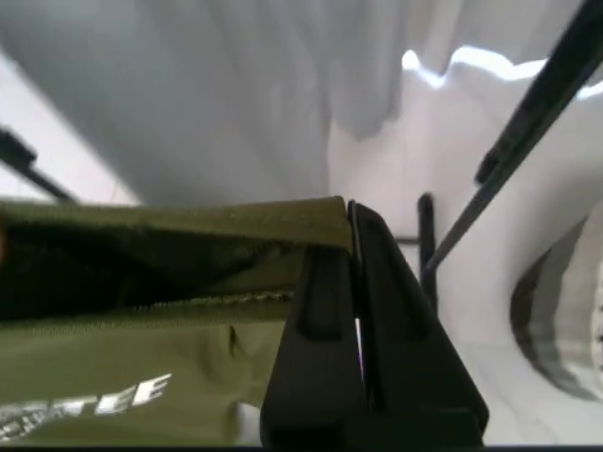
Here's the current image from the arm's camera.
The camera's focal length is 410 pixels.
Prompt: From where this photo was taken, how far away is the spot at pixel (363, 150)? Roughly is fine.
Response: 45 inches.

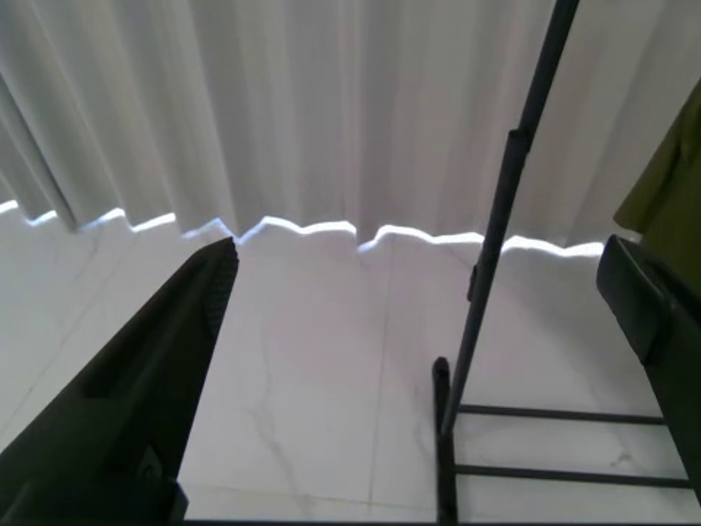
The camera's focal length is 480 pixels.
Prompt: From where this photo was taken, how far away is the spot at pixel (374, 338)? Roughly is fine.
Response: 50 inches.

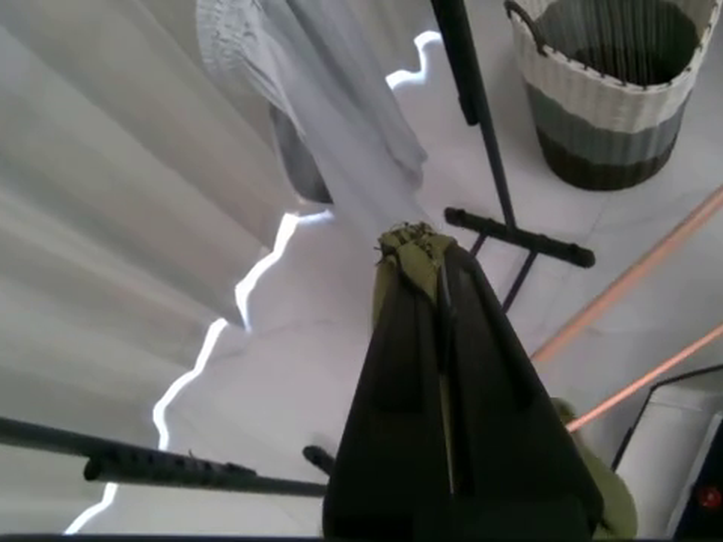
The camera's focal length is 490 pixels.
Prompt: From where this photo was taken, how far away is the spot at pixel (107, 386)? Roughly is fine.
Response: 52 inches.

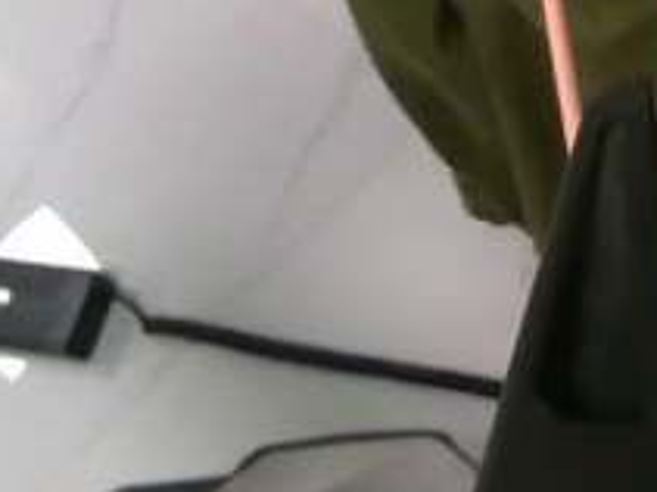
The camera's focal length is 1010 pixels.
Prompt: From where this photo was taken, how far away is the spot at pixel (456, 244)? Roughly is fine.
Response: 45 inches.

